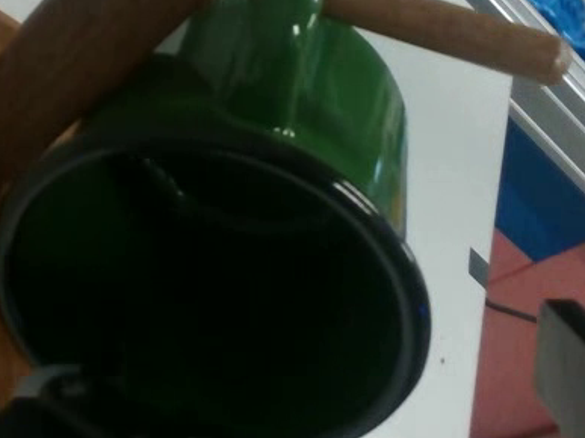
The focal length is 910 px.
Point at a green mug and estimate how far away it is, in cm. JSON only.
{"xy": [206, 252], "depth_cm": 25.3}
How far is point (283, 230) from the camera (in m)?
0.251
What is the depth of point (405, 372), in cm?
18.9
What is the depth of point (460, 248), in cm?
46.4
